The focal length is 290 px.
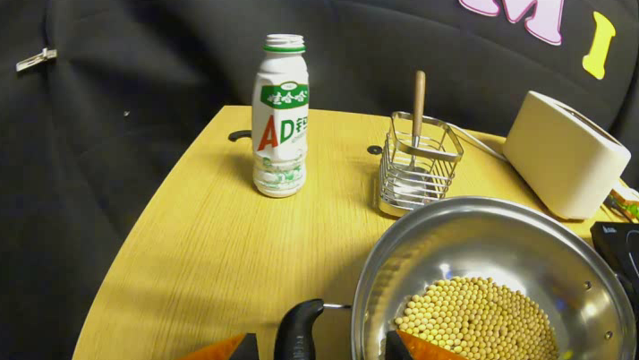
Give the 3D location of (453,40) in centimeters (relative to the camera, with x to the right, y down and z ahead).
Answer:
(30.8, -38.4, 55.9)

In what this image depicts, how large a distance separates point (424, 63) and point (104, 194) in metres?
0.81

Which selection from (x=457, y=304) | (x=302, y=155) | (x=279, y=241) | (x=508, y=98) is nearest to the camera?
(x=457, y=304)

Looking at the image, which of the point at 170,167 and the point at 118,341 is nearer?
the point at 118,341

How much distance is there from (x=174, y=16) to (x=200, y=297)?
0.58 m

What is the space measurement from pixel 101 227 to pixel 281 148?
52.8 cm

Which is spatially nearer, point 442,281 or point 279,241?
point 442,281

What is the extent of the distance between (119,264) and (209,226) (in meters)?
0.10

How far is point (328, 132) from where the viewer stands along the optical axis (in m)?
0.50

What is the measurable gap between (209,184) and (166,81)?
0.38 meters

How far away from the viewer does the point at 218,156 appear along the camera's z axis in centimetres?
38.8

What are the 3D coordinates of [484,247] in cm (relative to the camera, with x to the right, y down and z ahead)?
(15.9, 7.0, 24.0)

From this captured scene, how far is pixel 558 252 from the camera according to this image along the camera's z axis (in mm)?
208

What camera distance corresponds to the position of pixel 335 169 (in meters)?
0.39

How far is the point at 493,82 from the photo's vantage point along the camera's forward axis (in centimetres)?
62.6

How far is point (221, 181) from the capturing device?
0.34 metres

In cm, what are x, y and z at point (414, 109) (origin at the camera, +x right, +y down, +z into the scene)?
(11.7, -10.1, 33.9)

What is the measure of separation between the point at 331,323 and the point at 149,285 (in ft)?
0.51

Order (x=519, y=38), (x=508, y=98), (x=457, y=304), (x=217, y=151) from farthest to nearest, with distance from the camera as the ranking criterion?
(x=508, y=98) → (x=519, y=38) → (x=217, y=151) → (x=457, y=304)

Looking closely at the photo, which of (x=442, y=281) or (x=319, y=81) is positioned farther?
(x=319, y=81)

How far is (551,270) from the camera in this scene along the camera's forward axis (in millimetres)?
209

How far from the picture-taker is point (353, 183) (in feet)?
1.21

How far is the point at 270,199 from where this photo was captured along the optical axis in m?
0.32
